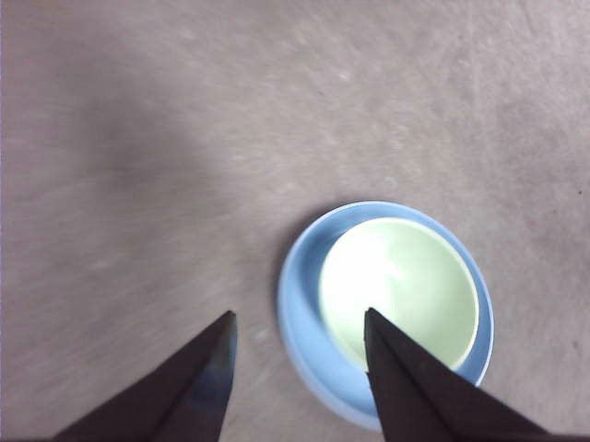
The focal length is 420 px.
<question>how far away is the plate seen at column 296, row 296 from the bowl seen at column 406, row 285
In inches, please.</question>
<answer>4.4 inches</answer>
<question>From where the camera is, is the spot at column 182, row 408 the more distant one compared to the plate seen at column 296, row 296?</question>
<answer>no</answer>
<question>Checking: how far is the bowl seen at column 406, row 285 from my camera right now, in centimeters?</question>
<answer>40.3 centimeters</answer>
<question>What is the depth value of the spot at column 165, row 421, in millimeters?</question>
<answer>74 millimeters</answer>
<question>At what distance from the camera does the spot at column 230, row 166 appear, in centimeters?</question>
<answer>41.0 centimeters</answer>
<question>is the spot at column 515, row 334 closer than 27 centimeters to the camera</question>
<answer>no</answer>
